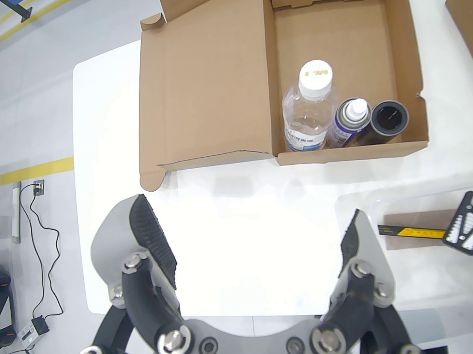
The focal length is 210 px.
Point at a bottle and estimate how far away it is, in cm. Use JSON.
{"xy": [310, 103], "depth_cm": 21.2}
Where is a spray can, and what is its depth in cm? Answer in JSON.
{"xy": [352, 117], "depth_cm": 24.9}
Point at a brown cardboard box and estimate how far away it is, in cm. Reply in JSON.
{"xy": [219, 67], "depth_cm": 34.2}
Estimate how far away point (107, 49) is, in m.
1.359
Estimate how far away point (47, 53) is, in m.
1.488
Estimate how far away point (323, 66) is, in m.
0.180
